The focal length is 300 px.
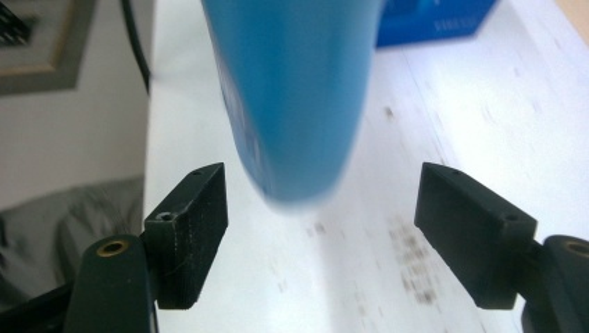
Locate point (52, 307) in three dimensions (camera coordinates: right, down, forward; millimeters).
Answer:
(-49, 28, 60)

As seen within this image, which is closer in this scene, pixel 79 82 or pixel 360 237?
pixel 360 237

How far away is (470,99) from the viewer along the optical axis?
32.0 centimetres

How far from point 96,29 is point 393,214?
1526 millimetres

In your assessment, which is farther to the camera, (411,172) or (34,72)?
(34,72)

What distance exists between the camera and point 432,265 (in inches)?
10.02

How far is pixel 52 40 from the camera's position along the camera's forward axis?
1.241m

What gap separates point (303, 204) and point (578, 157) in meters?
0.268

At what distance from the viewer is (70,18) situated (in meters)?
1.324

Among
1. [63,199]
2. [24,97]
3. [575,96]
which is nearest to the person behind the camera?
[575,96]

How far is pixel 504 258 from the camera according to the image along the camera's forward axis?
0.069 meters

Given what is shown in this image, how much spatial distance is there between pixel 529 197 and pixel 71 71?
1.507m

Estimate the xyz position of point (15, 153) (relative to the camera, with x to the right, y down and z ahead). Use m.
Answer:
(-0.987, -0.046, 1.064)

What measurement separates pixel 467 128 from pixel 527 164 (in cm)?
6.3

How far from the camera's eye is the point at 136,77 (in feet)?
3.857

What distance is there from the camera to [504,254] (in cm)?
6.8

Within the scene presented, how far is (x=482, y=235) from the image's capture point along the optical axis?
0.073 meters
